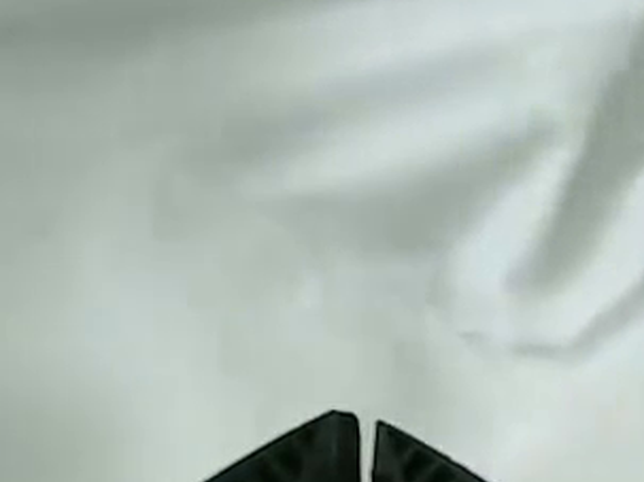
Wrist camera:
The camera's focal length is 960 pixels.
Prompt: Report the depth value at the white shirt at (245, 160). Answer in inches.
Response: 7.8 in

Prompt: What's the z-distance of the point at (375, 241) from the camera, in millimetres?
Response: 198 mm

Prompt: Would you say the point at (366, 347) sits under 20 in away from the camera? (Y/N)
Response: Y

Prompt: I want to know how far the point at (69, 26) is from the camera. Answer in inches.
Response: 7.7 in

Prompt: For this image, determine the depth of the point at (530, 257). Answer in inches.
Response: 7.8 in

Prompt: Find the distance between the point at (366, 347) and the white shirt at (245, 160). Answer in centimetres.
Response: 4.5 cm

